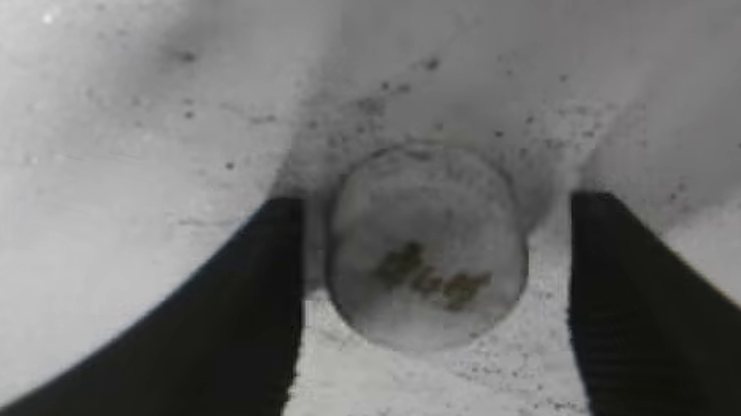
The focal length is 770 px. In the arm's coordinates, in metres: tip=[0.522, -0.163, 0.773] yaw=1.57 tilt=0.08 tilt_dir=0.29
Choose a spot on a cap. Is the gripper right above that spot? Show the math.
Cap: at (425, 247)
Where the gripper would land: (439, 257)
Gap right in the picture ≈ -0.003 m
Gap up in the picture ≈ 0.012 m
Picture right, in the arm's axes = (cos(yaw), sin(yaw)) = (cos(1.57), sin(1.57)) = (0.001, 1.000)
Picture up, in the arm's axes = (-sin(yaw), cos(yaw)) = (-1.000, 0.001)
Move = gap right × picture right + gap up × picture up = -0.003 × (0.001, 1.000) + 0.012 × (-1.000, 0.001) = (-0.012, -0.003) m
New position = tip + move = (0.522, -0.163) + (-0.012, -0.003) = (0.510, -0.166) m
Length of the move = √((-0.012)² + (-0.003)²) = 0.012 m
Lined up (within 0.02 m)? 0.012 < 0.02, so yes
